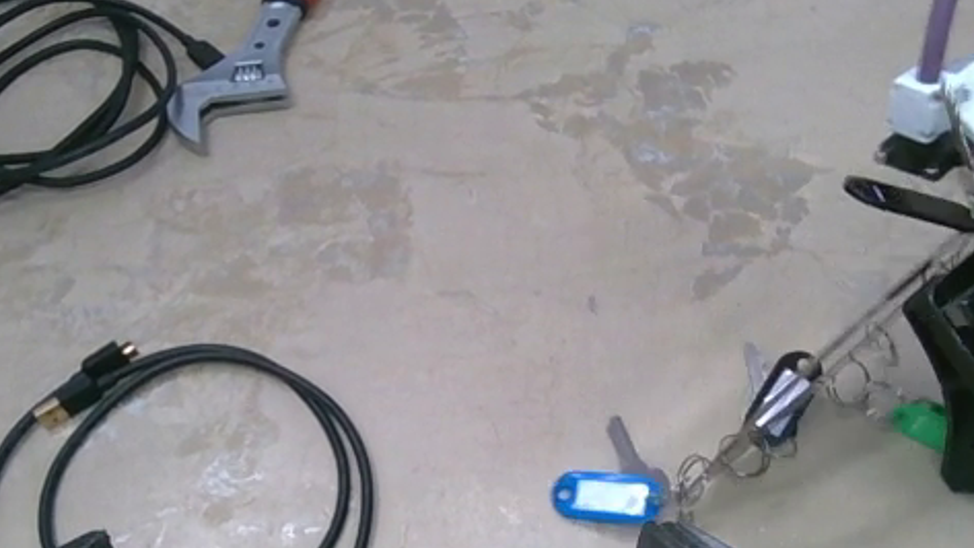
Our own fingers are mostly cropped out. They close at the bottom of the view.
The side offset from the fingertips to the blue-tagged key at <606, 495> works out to 8cm to the right.
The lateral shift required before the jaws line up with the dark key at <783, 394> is 16cm to the right.
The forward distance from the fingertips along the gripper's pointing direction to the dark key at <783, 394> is 17cm.
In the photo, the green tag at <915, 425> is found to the right of the gripper.
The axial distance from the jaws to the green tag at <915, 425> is 18cm.
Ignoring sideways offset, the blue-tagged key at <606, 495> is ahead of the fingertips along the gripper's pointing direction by 14cm.
